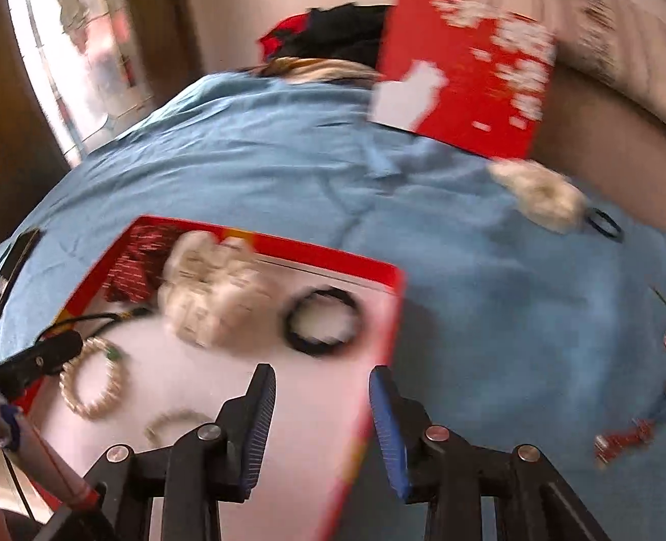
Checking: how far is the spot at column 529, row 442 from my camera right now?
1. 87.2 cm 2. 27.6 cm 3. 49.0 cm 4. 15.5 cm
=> 4
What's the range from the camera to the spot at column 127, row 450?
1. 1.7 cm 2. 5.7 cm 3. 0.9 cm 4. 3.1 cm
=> 2
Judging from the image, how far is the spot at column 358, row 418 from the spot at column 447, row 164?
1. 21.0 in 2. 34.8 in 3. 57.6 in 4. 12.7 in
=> 4
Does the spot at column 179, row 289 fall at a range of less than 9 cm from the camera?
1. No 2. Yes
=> 1
